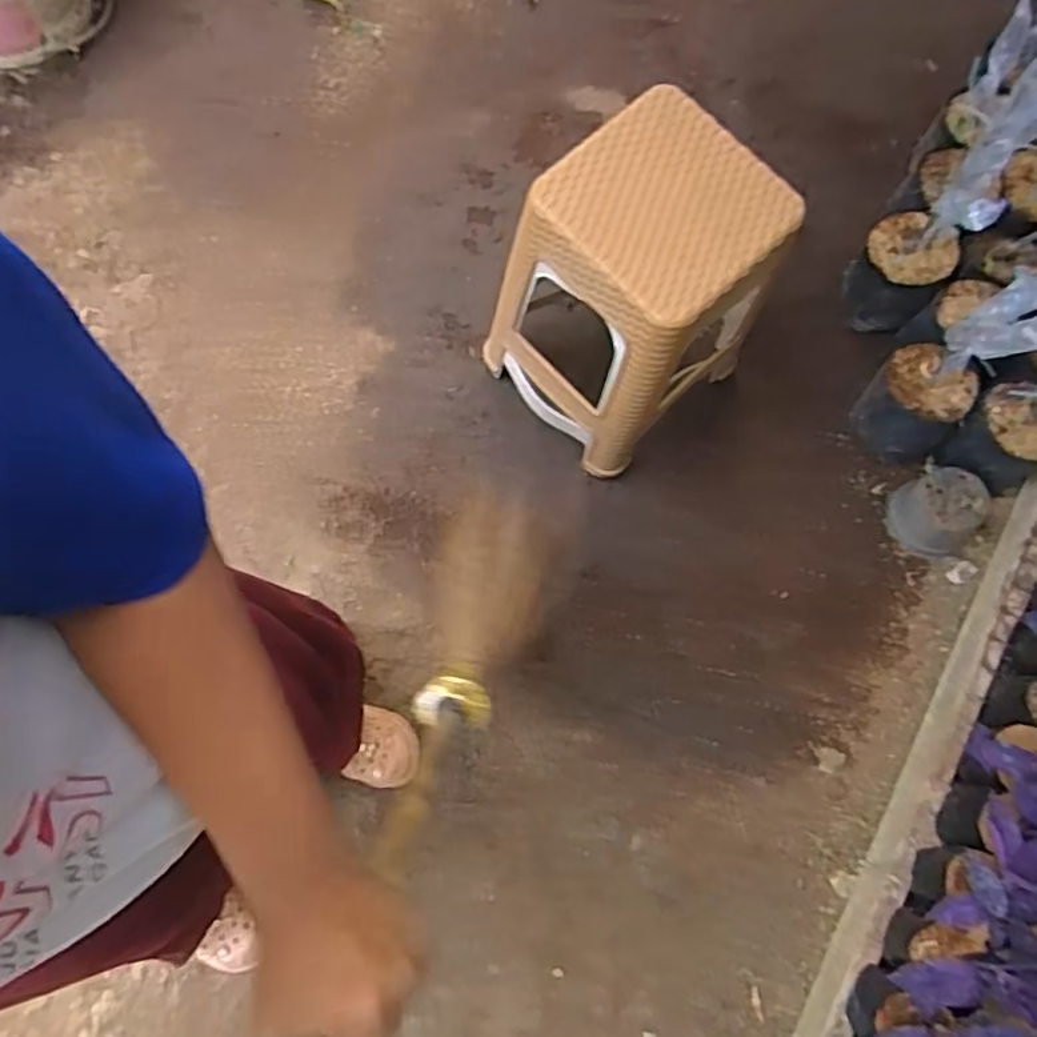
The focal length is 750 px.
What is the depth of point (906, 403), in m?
1.26
